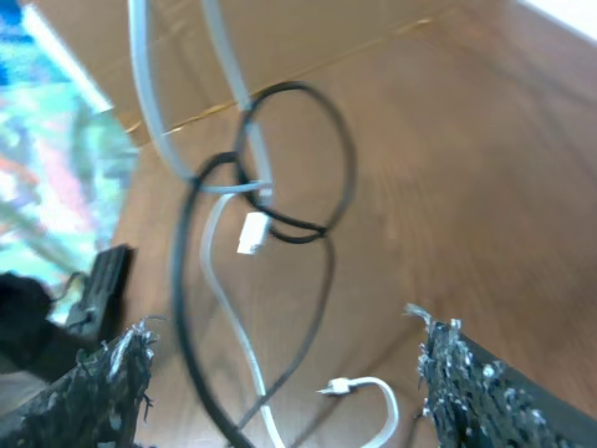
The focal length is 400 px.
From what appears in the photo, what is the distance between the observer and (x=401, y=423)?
34.1 cm

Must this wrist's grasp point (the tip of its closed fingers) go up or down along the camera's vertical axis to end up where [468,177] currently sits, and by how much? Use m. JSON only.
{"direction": "up", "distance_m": 0.090}

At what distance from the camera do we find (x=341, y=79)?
76.4 cm

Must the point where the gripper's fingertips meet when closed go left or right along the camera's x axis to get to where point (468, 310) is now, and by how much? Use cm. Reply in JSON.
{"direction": "right", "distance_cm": 16.3}

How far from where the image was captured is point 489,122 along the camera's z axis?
540mm

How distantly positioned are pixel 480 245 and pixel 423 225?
0.07 meters

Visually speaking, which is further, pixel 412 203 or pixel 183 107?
pixel 183 107

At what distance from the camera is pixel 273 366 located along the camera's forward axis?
1.371 feet

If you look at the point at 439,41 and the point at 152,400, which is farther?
the point at 439,41

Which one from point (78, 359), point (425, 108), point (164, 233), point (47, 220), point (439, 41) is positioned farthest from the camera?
point (47, 220)

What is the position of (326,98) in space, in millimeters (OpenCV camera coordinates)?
(50, -227, 737)

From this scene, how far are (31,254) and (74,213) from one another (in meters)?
0.24

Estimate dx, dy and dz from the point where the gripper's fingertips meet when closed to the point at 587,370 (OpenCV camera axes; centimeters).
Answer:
(22.7, 7.8, 22.5)

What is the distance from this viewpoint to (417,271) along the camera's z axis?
43.1cm

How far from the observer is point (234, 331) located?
46.6 cm

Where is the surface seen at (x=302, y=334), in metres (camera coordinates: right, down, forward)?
(0.004, 0.117, 0.431)

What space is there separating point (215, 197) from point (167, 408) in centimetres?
33.7

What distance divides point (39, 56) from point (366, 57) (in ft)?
2.12

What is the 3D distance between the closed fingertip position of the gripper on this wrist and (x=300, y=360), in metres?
0.33

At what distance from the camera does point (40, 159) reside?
92.7 cm

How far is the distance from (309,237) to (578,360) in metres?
0.30

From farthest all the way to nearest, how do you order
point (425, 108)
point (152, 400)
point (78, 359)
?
point (425, 108)
point (78, 359)
point (152, 400)

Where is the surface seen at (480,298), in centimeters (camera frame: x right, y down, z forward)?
(17.0, 6.9, 38.8)

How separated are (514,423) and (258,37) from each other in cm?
82.7

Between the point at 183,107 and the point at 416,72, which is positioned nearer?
the point at 416,72

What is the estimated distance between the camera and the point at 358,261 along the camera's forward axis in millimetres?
467

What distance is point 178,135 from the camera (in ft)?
2.87
